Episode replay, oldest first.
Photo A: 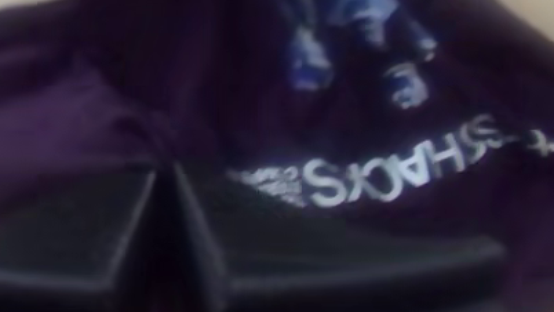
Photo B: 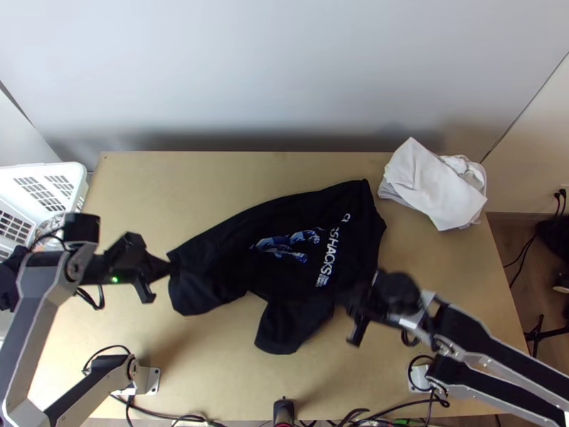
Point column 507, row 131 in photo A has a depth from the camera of 299mm.
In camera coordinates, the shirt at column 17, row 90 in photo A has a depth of 193mm.
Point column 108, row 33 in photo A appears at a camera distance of 224mm.
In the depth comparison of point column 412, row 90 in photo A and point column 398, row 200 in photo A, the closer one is point column 398, row 200 in photo A.
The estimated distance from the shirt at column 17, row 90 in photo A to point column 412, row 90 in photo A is 235mm.
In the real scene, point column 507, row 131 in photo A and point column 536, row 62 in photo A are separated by 72mm, point to point.
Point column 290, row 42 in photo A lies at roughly 284mm from the camera.
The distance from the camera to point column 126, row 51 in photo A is 227mm.
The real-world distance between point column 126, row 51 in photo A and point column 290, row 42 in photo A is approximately 103mm.
